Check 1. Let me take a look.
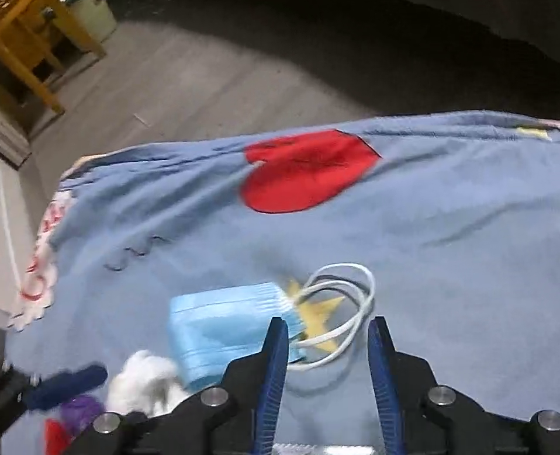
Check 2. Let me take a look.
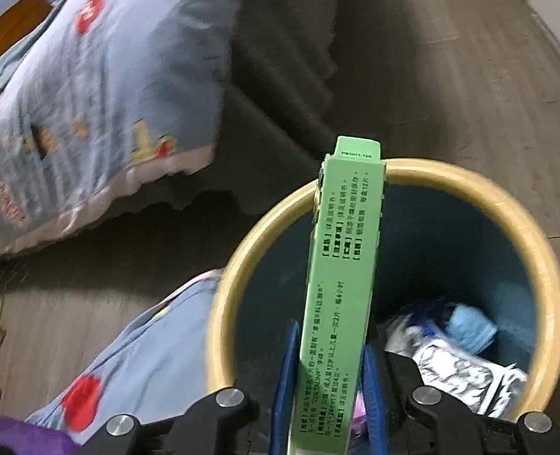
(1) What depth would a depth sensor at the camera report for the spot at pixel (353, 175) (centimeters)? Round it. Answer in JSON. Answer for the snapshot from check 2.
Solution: {"answer_cm": 10}
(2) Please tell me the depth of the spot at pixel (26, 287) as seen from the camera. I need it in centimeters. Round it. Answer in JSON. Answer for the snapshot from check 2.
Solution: {"answer_cm": 120}
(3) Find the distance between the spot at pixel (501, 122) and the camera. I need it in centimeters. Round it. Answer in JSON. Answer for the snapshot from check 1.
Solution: {"answer_cm": 20}
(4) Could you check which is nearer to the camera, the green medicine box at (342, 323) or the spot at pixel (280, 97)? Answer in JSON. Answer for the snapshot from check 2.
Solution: {"answer": "green medicine box at (342, 323)"}
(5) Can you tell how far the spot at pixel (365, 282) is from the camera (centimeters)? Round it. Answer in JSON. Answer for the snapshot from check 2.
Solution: {"answer_cm": 10}
